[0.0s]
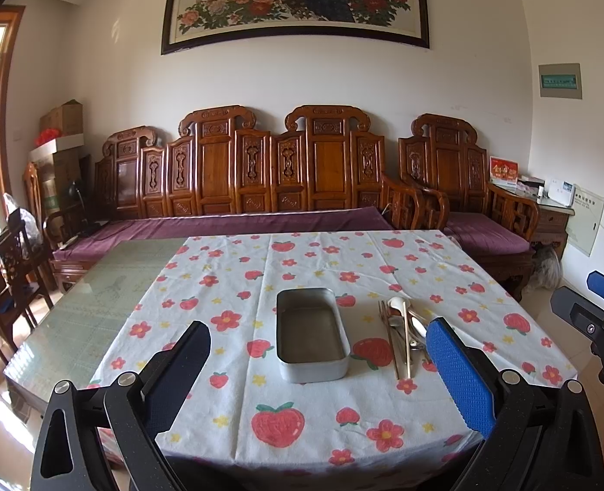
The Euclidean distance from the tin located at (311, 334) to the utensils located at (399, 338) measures 0.18 metres.
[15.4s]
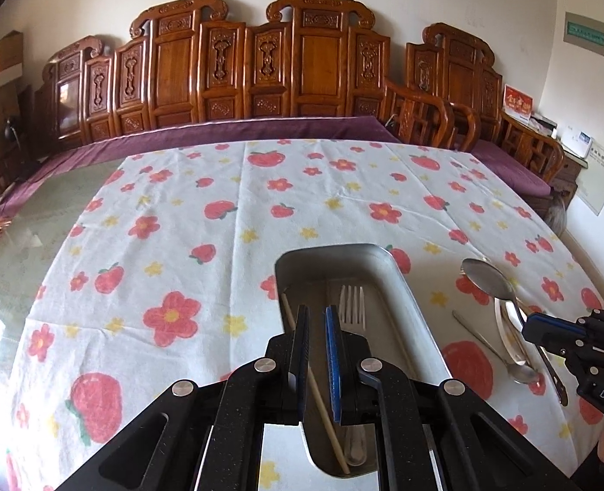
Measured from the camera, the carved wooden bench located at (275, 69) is 1.04 metres away.
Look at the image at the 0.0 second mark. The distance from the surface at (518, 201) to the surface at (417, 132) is 0.79 metres.
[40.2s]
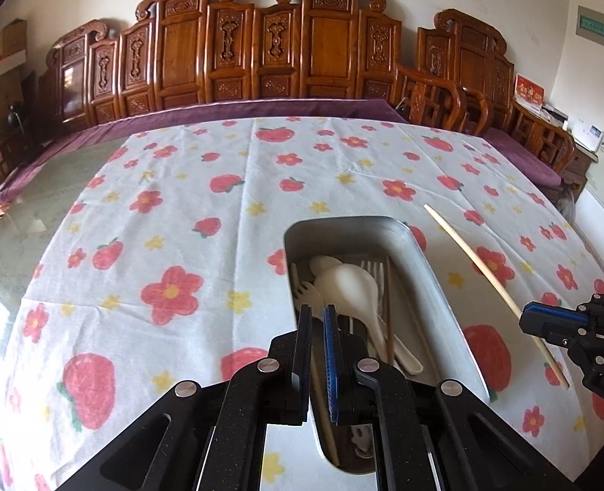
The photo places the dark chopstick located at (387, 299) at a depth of 0.24 metres.
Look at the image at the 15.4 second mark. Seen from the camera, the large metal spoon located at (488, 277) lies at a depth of 0.17 metres.
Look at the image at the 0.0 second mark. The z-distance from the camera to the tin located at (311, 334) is 0.52 metres.
